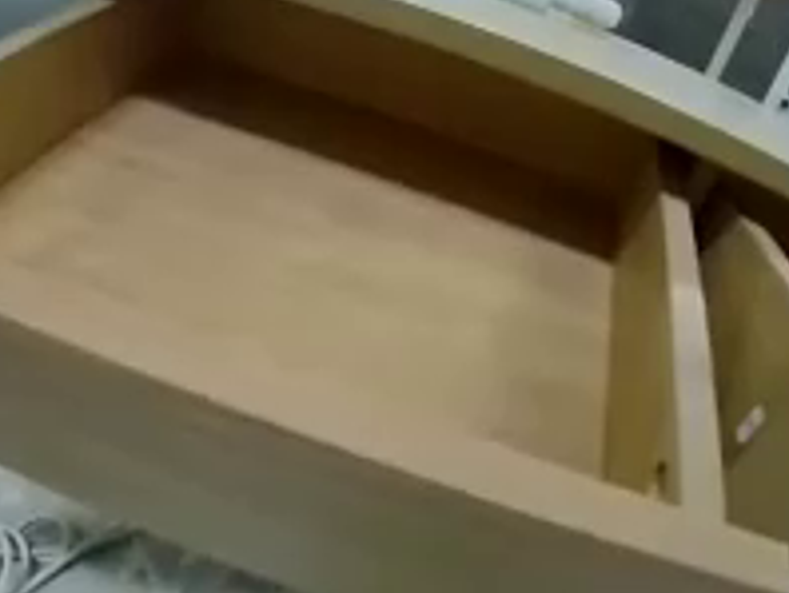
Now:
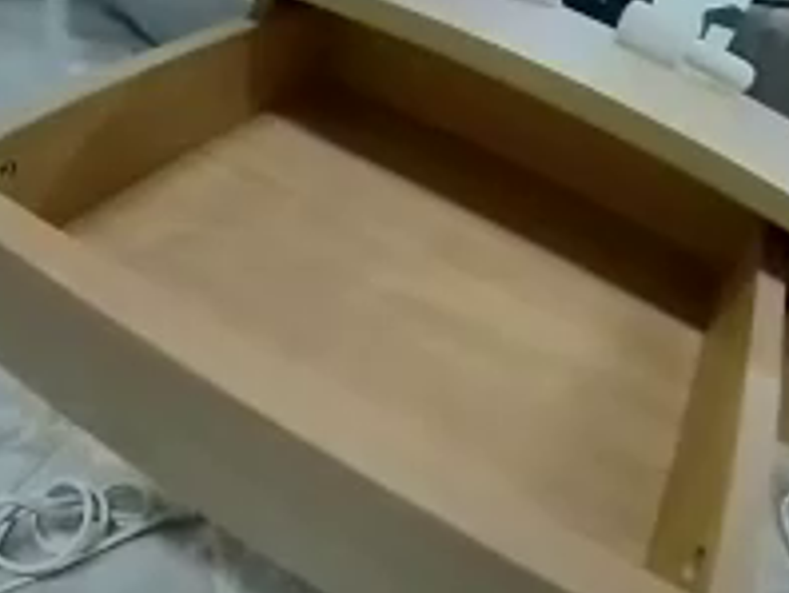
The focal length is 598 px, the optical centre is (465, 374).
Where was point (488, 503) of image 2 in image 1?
[452, 446]
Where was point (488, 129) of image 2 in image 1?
[366, 87]
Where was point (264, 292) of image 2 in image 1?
[160, 279]
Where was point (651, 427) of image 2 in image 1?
[579, 360]
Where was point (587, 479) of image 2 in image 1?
[527, 419]
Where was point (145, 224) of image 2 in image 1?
[19, 227]
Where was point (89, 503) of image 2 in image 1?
[7, 544]
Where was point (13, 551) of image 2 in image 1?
out of view
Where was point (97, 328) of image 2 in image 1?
out of view
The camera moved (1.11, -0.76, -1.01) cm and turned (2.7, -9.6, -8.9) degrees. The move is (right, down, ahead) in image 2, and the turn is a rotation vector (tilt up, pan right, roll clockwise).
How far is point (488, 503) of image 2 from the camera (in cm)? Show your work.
Same point in image 1: (452, 446)
Lens distortion: small
Without the rotation = (452, 446) rotated by (-2.7, 9.6, 8.9) degrees = (539, 480)
Shift in x = 539 - 488 = 51 px
Pixels from centre = 539 - 465 = 74 px
Depth = (focal length * move right - pixels from centre * move ahead) / shift = (598 * 1.11 - 74 * (-1.01)) / 51 = (663.78 - (-74.74)) / 51 = 738.52 / 51 = 14.5 cm
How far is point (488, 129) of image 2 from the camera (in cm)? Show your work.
Same point in image 1: (366, 87)
Lens distortion: too large to triangulate
Estimated depth: about 40.4 cm
